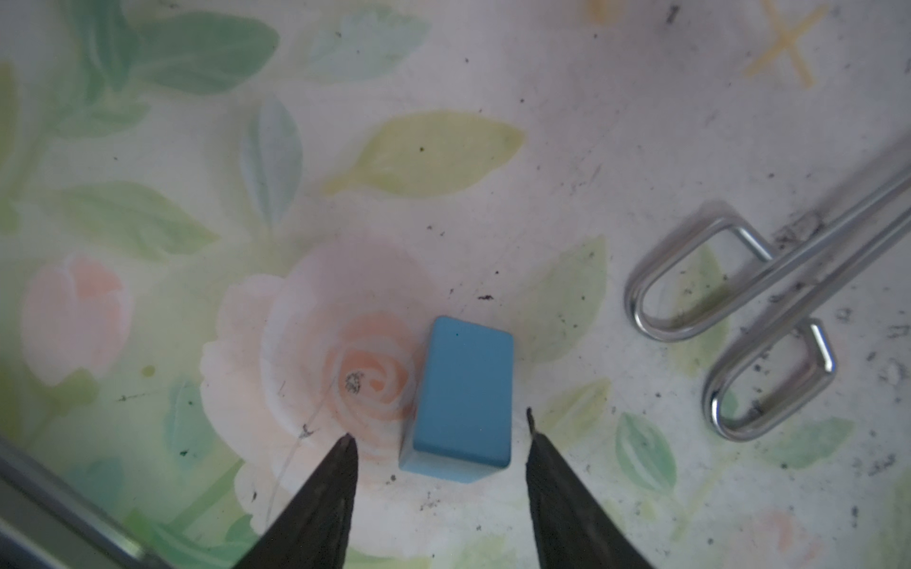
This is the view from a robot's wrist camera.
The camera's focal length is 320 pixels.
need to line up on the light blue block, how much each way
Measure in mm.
6 millimeters to the right, 14 millimeters up.
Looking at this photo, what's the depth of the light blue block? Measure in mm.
About 95 millimeters.
